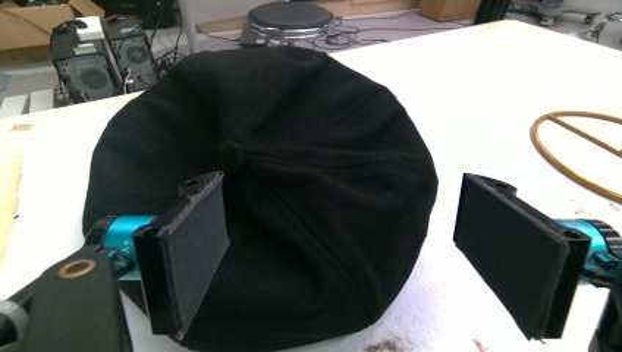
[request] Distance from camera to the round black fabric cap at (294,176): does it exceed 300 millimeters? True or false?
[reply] False
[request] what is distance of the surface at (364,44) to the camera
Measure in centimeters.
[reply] 227.8
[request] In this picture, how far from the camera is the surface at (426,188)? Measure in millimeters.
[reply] 182
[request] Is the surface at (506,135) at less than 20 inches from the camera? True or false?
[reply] True
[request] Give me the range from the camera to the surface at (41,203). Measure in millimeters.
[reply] 248
